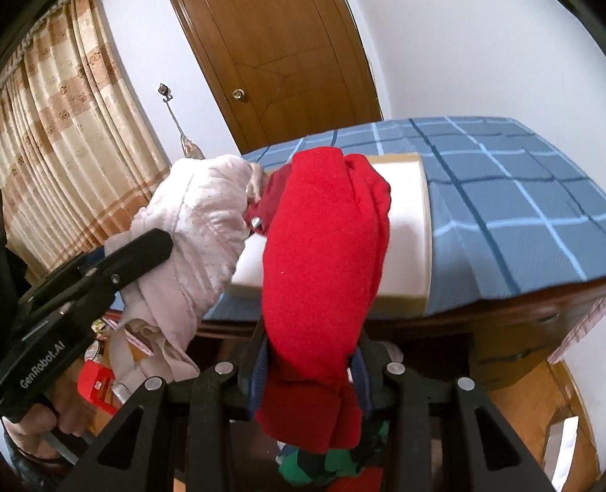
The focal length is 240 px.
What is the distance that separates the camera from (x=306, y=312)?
8.9cm

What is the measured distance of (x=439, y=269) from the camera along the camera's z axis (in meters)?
0.200

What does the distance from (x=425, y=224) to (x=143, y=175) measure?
144.2cm

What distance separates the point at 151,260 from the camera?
10.7 centimetres

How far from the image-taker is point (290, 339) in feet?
0.291

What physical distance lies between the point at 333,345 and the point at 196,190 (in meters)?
0.106

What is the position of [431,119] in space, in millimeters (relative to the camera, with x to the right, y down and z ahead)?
(338, -344, 511)

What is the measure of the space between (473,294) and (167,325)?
0.722 ft

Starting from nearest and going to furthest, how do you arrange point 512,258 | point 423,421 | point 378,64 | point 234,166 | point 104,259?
point 423,421 → point 104,259 → point 234,166 → point 512,258 → point 378,64

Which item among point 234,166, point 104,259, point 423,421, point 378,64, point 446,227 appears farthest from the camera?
point 378,64

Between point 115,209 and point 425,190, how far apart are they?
170.8 centimetres

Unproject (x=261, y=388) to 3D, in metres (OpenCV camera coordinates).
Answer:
(-0.015, 0.051, 0.075)

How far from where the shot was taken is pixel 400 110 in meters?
1.173

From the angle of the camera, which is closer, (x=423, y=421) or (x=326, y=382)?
(x=423, y=421)

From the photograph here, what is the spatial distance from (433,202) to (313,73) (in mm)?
1267

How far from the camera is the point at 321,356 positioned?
3.47 inches

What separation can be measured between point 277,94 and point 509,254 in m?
1.372

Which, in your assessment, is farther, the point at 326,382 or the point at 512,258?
the point at 512,258

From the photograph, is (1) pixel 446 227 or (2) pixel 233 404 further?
(1) pixel 446 227

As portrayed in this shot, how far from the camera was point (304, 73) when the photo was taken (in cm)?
111.7

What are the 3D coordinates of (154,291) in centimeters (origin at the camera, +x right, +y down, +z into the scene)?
(-7.7, 2.2, 10.6)

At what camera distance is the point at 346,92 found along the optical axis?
121.4 centimetres

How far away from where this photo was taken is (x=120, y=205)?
1.235 m
